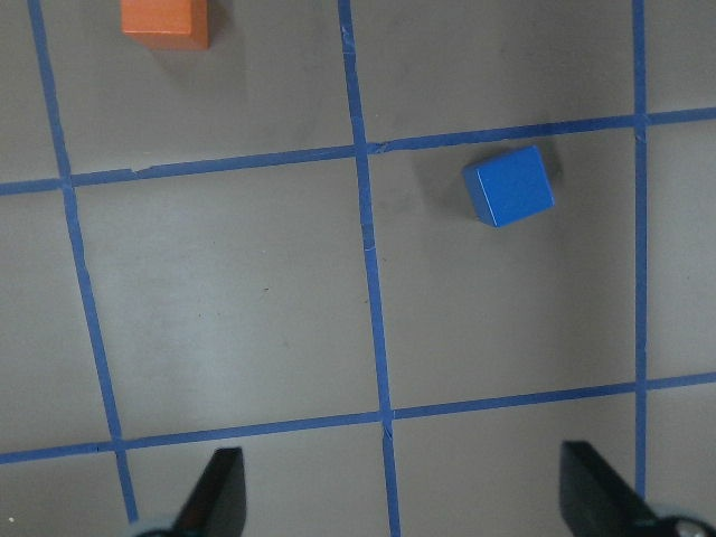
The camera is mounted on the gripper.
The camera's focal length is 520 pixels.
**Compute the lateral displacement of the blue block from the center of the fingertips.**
right 10.0 centimeters

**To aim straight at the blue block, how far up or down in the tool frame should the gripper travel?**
up 9.3 centimeters

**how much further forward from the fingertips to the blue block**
24.6 centimeters

